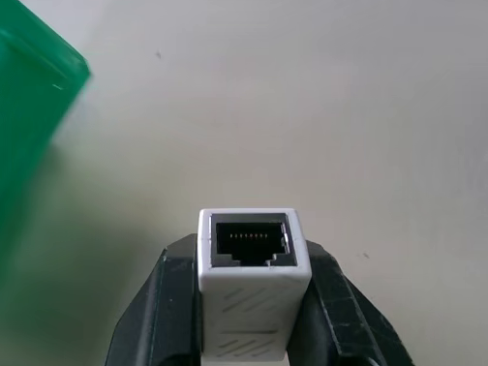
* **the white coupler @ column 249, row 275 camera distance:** 6.8 cm
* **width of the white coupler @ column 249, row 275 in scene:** 2.0 cm
